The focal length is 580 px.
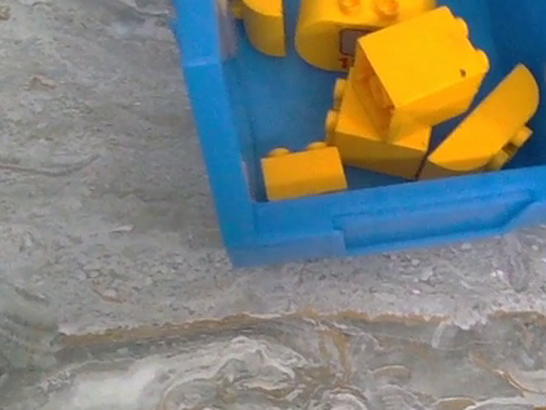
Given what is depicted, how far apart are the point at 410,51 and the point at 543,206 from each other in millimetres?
76

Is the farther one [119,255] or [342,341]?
[119,255]

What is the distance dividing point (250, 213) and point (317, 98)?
10.5 centimetres

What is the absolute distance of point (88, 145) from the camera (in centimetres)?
28.2

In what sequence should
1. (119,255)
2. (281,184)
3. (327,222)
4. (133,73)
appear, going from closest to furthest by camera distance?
(327,222), (281,184), (119,255), (133,73)

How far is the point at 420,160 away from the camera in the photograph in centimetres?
24.3

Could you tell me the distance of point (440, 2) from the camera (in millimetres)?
296

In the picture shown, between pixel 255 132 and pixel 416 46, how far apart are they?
3.57 inches

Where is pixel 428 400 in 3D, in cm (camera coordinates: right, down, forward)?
(6.4, 8.1, 23.1)

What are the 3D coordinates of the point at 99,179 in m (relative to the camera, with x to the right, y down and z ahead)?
(-0.078, -0.011, 0.276)

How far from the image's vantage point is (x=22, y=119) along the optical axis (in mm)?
289

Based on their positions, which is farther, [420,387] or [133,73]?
[133,73]

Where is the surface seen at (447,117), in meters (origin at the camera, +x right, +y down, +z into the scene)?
(0.071, -0.036, 0.232)

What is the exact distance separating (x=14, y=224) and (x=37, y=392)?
0.075m

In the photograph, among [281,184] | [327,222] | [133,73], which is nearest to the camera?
[327,222]

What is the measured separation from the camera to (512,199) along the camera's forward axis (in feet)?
0.665

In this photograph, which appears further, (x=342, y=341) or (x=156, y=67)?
(x=156, y=67)

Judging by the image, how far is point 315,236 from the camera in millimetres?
203

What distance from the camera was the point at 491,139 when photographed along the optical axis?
23.2 cm

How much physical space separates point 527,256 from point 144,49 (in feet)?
0.688

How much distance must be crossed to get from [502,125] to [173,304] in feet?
0.518

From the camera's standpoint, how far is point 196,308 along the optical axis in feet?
0.826

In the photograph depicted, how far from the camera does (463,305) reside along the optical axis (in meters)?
0.244
